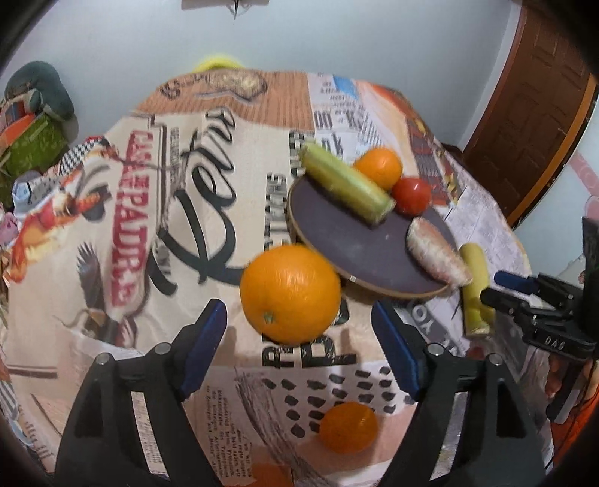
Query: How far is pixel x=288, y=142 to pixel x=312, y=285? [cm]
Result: 25.2 cm
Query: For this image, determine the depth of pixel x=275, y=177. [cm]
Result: 26.3 cm
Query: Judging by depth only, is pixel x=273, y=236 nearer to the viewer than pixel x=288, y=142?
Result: Yes
